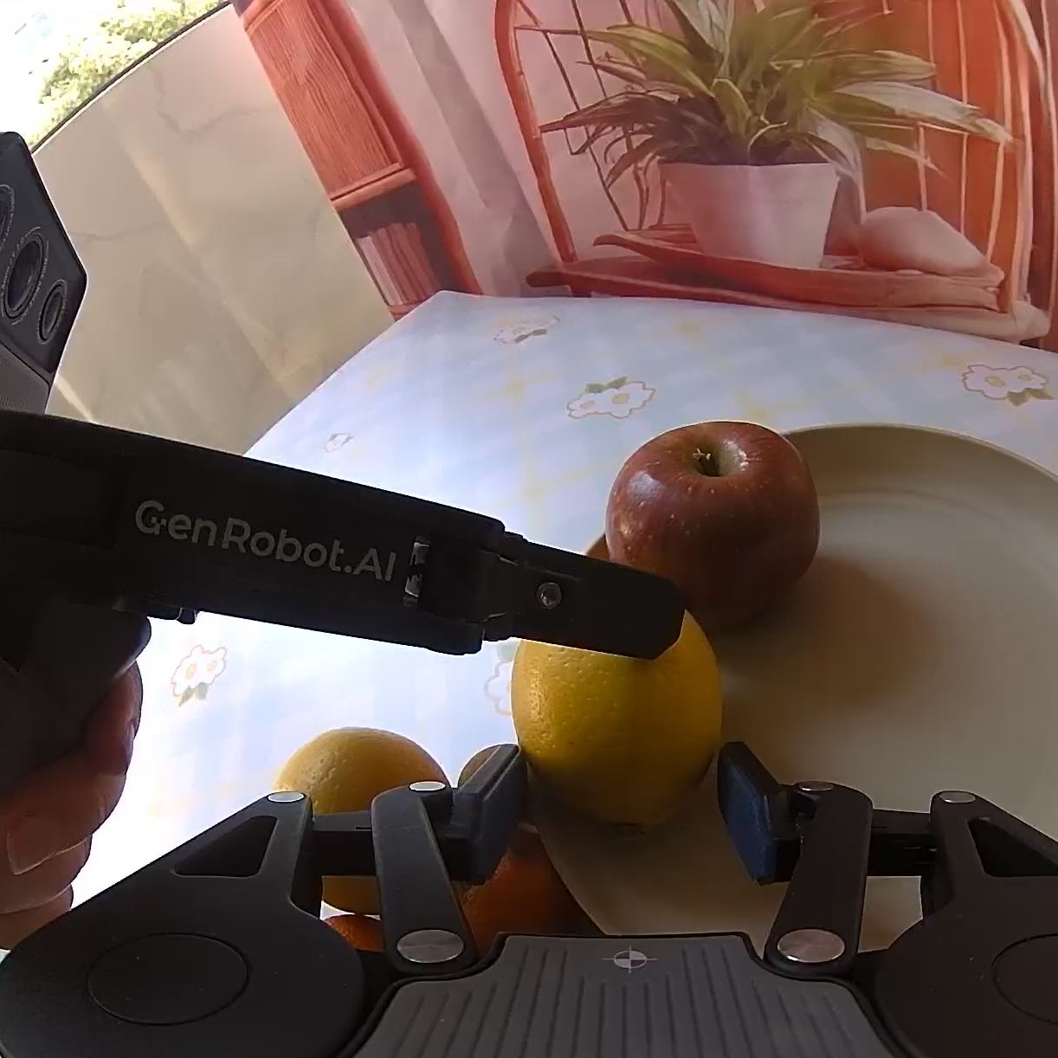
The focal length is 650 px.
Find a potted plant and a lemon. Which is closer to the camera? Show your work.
Potted plant: at (750, 107), depth ~ 33.6 cm
Lemon: at (620, 736), depth ~ 12.6 cm
Compare the depths: 12.6 < 33.6
Closer: lemon
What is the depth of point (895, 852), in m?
0.083
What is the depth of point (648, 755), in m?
0.127
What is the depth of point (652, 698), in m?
0.128
